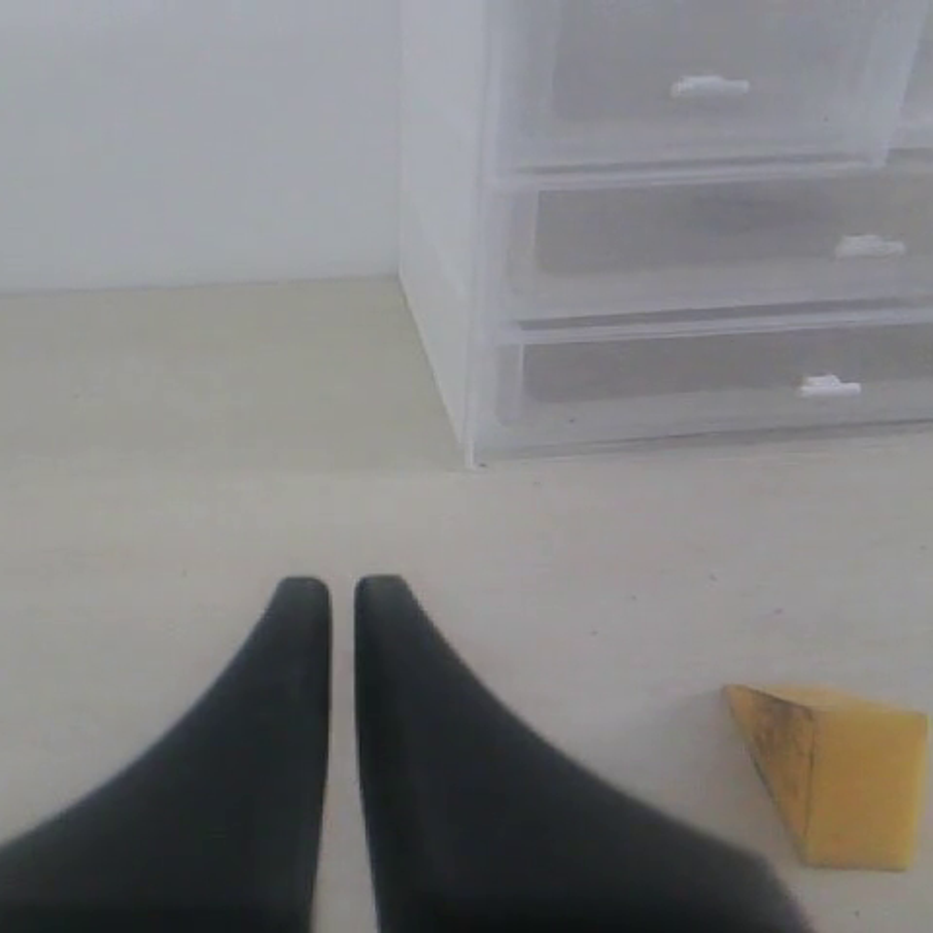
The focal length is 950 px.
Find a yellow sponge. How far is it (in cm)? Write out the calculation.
Location: (836, 768)
Edge pixels: (758, 773), (926, 783)
Size in pixels = √((926 − 758)² + (783 − 773)²) = 168 px
Actual size ≈ 5.1 cm
Depth = focal length × actual size ÷ size in pixels = 950 × 5.1 ÷ 168 = 28.8 cm
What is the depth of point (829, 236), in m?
0.442
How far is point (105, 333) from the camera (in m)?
0.630
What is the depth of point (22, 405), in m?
0.554
